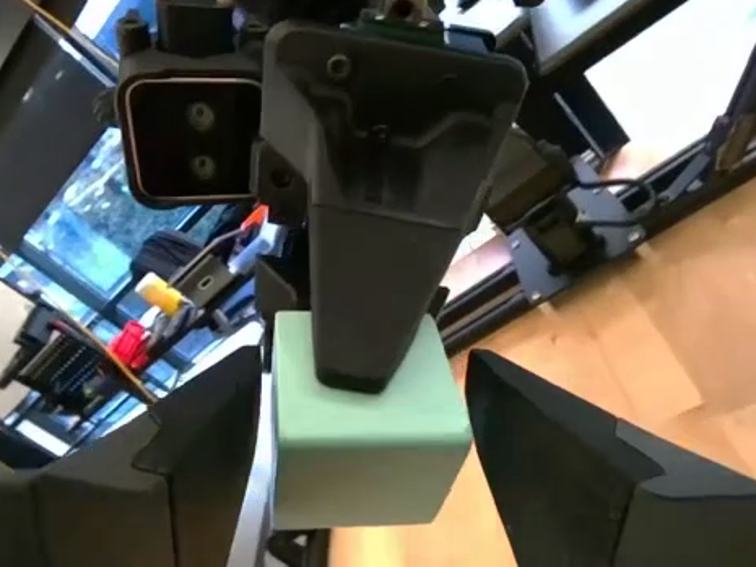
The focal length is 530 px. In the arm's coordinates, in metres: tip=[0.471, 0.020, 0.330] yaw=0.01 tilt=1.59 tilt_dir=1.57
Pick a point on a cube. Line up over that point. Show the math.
Cube: at (364, 419)
Where the gripper would land: (367, 371)
Offset right in the image: about -0.002 m
Offset up in the image: about -0.017 m
Image right, in the arm's axes = (cos(yaw), sin(yaw)) = (cos(0.01), sin(0.01)) = (1.000, 0.010)
Image up, in the arm's axes = (-sin(yaw), cos(yaw)) = (-0.010, 1.000)
Move = offset right * image right + offset up * image up = -0.002 * (1.000, 0.010) + (-0.017) * (-0.010, 1.000) = (-0.002, -0.017) m
New position = tip + move = (0.471, 0.020) + (-0.002, -0.017) = (0.469, 0.003) m
Length of the move = sqrt((-0.002)^2 + (-0.017)^2) = 0.017 m
Already lined up (within 0.02 m)? 0.017 < 0.02, so yes
